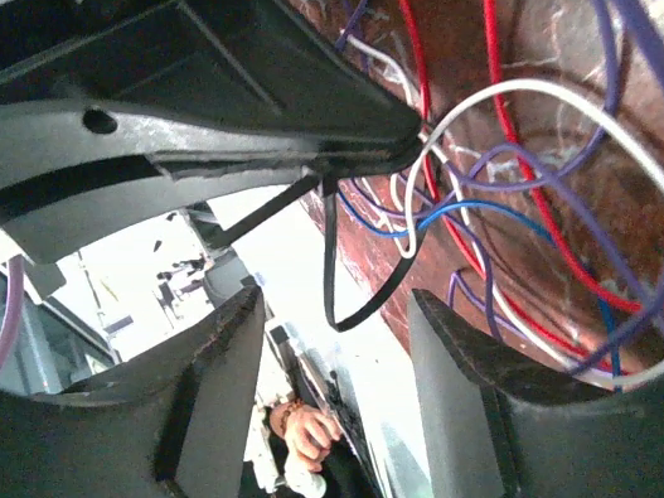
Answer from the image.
Of the two, the spot at pixel (x=355, y=47) and the spot at pixel (x=634, y=368), which is closest to the camera?
The spot at pixel (x=634, y=368) is nearer the lens.
What depth does the camera see the spot at pixel (x=85, y=227) at?
It's 0.153 m away.
What is the Euclidean distance between the spot at pixel (x=423, y=116) and the spot at pixel (x=355, y=47)?
Roughly 0.041 m.
Let me know the depth of the spot at pixel (x=421, y=196).
That's 0.171 m.
In terms of distance to the camera, which is greater: the spot at pixel (x=318, y=154) or the spot at pixel (x=129, y=158)?
Looks like the spot at pixel (x=129, y=158).
